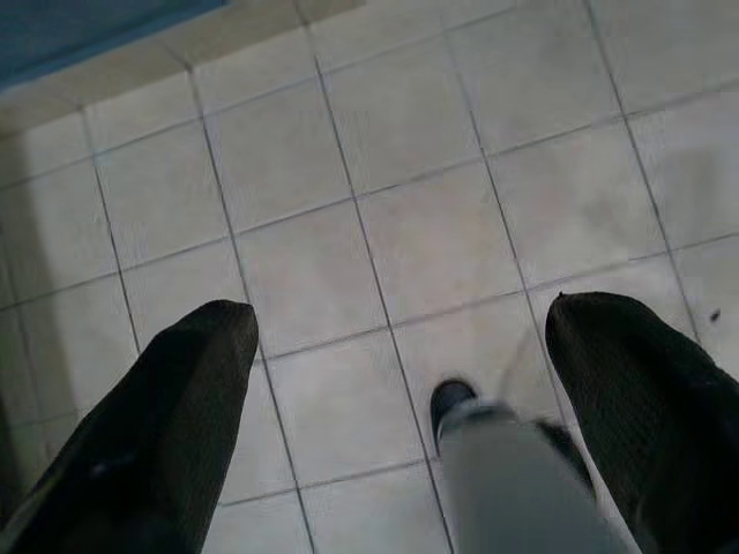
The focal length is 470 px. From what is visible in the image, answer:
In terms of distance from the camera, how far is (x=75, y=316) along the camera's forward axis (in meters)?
0.786

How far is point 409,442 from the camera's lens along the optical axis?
67.6 centimetres

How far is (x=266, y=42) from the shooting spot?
72.0 cm

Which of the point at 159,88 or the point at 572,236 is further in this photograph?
the point at 159,88

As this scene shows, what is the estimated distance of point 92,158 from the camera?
0.769 metres

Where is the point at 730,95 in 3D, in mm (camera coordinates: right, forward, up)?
(490, 626, 252)

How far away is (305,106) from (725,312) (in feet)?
2.172

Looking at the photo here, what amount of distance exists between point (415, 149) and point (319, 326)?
29.9cm

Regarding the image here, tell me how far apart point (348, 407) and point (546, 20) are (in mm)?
634

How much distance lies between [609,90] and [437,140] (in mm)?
249

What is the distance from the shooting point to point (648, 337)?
73 mm

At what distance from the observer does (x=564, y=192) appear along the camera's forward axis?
649mm

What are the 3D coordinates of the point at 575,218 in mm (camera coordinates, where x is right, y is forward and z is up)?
(284, 646, 84)

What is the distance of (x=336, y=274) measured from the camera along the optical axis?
70.1 cm

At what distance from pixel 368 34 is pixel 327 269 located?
1.185ft

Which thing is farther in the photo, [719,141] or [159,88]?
[159,88]

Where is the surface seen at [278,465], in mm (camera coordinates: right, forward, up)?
(-143, 710, -286)

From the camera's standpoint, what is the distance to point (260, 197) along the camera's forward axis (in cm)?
72.0

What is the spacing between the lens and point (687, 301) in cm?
62.4

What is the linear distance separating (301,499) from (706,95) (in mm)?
819

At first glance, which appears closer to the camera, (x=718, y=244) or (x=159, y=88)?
(x=718, y=244)
